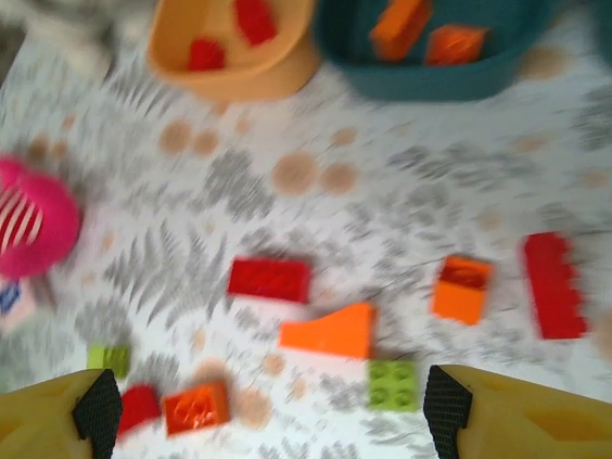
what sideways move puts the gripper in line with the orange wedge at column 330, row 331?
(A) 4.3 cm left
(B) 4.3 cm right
B
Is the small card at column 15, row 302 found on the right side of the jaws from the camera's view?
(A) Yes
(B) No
B
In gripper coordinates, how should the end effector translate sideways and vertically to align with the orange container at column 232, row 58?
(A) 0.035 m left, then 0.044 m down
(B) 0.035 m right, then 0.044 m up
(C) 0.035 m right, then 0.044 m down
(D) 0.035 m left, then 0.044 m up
D
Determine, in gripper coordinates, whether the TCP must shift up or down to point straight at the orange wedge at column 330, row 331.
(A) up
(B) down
B
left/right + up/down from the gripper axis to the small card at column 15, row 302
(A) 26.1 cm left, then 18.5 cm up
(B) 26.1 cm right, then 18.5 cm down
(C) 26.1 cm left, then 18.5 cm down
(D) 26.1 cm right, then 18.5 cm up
C
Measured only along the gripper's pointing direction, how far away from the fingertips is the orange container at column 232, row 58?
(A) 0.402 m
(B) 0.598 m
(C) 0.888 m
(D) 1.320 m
A
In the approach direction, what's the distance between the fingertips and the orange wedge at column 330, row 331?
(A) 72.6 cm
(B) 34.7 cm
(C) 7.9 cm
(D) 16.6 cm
D
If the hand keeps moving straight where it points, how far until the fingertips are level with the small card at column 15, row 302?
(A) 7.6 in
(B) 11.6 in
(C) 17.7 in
B
